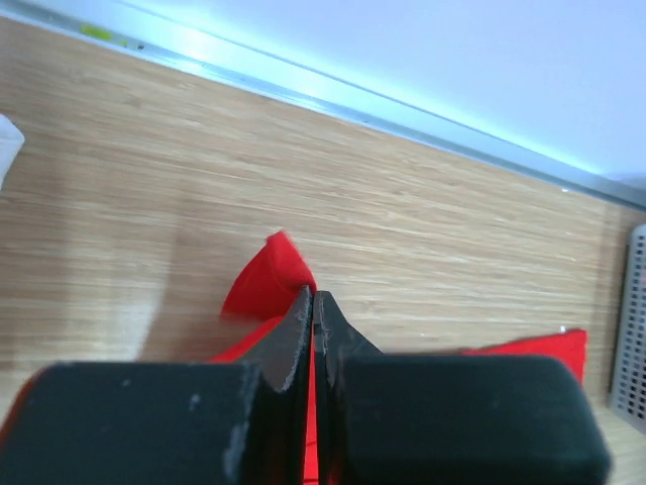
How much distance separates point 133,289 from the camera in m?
0.276

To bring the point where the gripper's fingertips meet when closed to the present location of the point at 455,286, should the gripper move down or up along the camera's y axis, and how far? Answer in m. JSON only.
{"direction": "down", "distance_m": 0.026}

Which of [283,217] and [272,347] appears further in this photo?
[283,217]

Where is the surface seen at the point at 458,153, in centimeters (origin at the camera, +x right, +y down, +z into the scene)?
(14.3, -9.7, 41.9)

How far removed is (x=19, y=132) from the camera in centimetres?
23.9

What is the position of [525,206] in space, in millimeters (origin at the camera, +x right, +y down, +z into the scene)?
(239, -45, 467)

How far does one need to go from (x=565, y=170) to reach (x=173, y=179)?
0.482m

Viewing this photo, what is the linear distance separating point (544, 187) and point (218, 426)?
0.538 m

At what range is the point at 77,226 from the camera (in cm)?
25.9

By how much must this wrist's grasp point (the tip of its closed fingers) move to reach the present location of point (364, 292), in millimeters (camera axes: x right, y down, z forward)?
(41, 26, 216)

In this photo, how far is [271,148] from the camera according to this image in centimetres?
31.8

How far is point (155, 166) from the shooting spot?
27.9 centimetres

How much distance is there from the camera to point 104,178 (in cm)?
26.5

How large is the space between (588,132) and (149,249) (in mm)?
436

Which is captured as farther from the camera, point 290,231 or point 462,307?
point 462,307

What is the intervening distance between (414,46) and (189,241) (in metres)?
0.217

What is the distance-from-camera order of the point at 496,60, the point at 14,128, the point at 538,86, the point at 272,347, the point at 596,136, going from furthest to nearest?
the point at 596,136, the point at 538,86, the point at 496,60, the point at 14,128, the point at 272,347

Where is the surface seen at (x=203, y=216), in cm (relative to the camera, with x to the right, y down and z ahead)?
(-9.0, -2.1, 29.6)

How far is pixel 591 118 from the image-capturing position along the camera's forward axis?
1.222 feet

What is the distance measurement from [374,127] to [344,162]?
0.153 feet

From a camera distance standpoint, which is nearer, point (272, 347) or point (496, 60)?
point (272, 347)

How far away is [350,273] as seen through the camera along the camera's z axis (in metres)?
0.358

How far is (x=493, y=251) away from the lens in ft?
1.455

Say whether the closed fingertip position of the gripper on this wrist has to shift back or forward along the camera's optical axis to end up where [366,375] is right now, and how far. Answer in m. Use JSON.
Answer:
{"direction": "back", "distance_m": 0.116}

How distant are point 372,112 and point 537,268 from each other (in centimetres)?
28.6

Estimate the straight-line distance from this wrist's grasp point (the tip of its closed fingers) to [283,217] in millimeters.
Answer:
184

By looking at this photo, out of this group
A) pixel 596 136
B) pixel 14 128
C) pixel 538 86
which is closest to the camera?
pixel 14 128
